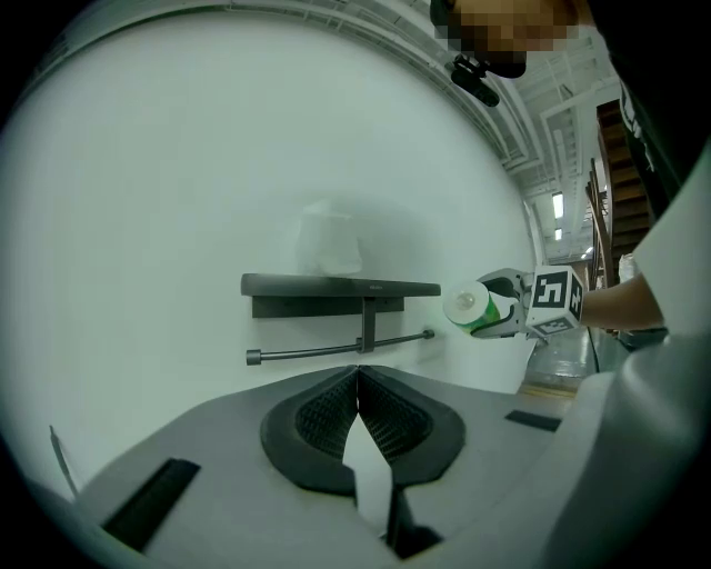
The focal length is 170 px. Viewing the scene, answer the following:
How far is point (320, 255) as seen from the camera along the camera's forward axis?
6.63 inches

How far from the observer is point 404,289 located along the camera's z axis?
0.732ft

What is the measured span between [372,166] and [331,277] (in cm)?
31.6

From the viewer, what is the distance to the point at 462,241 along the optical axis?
0.496 meters

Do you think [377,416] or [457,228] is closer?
[377,416]

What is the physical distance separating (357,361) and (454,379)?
0.366 m

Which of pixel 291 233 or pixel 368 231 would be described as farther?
pixel 368 231

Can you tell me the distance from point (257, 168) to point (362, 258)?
0.243 m

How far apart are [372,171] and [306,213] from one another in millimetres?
197

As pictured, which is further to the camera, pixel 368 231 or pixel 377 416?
pixel 368 231

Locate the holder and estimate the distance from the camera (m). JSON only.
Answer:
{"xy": [340, 288], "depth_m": 0.178}

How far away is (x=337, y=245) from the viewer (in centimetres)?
15.5

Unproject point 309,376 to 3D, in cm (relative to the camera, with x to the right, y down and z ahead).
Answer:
(-2.7, 5.3, 8.8)

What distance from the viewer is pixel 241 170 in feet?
0.691

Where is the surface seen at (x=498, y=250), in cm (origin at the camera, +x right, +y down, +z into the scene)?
(72.3, -17.1, 69.4)

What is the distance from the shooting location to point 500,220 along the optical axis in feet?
2.600

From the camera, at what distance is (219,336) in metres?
0.189

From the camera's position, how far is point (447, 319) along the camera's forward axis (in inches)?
16.53
